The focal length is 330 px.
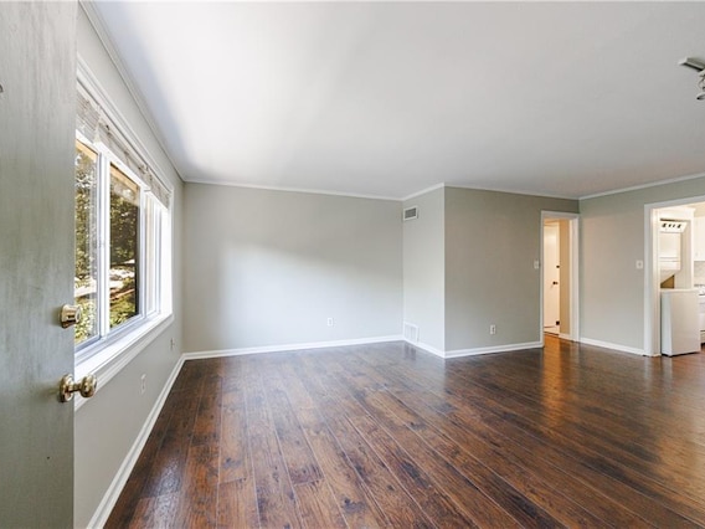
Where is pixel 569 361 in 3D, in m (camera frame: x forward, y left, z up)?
(4.17, -2.73, -1.23)

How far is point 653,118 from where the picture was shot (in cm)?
250

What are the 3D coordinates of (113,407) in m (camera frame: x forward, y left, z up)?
(1.69, 1.26, -0.76)

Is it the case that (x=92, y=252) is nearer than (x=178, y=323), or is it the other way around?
(x=92, y=252)

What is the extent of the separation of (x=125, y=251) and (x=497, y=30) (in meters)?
2.67

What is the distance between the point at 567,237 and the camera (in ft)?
18.0

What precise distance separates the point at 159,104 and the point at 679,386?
5.27m

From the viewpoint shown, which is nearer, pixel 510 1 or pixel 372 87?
pixel 510 1

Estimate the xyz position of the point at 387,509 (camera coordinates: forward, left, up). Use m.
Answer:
(1.63, -0.17, -1.22)

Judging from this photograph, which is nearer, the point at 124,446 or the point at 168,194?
the point at 124,446

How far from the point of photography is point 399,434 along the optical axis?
236 centimetres

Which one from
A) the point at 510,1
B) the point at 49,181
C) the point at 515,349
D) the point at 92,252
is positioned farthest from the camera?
the point at 515,349

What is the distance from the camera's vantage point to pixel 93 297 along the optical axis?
173 centimetres

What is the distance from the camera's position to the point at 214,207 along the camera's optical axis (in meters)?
4.30

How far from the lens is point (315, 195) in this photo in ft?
15.8

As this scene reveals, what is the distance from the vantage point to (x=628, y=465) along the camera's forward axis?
2.01 meters

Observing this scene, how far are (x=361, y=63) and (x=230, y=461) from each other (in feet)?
8.11

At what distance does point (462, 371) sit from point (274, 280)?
268 cm

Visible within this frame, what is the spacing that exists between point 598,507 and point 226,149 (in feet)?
12.1

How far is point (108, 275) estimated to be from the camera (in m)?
1.89

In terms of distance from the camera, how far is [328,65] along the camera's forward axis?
5.97ft

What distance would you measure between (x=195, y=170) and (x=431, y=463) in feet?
12.3

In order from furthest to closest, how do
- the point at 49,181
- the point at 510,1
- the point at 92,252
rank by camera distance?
1. the point at 92,252
2. the point at 510,1
3. the point at 49,181
